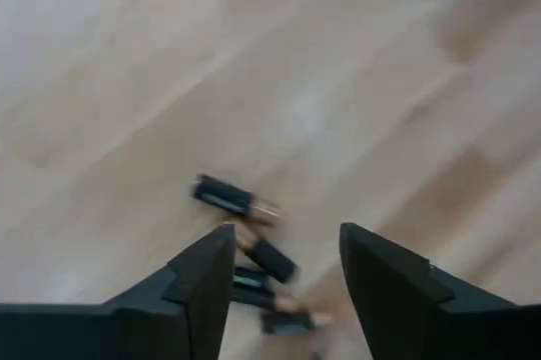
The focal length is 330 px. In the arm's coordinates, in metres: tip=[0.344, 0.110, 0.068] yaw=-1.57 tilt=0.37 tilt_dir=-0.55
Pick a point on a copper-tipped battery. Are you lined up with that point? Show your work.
Copper-tipped battery: at (216, 193)
Spot straight below the gripper: (253, 212)
Gap right in the image ≈ -0.021 m
Gap up in the image ≈ 0.012 m
Image right, in the arm's axes = (cos(yaw), sin(yaw)) = (cos(-1.57), sin(-1.57)) = (0.001, -1.000)
Image up, in the arm's axes = (-sin(yaw), cos(yaw)) = (1.000, 0.001)
Move = gap right × image right + gap up × image up = -0.021 × (0.001, -1.000) + 0.012 × (1.000, 0.001) = (0.012, 0.021) m
New position = tip + move = (0.344, 0.110) + (0.012, 0.021) = (0.356, 0.131) m
Length of the move = √(0.012² + 0.021²) = 0.024 m
Lined up (within 0.02 m)? 0.024 ≥ 0.02, so no
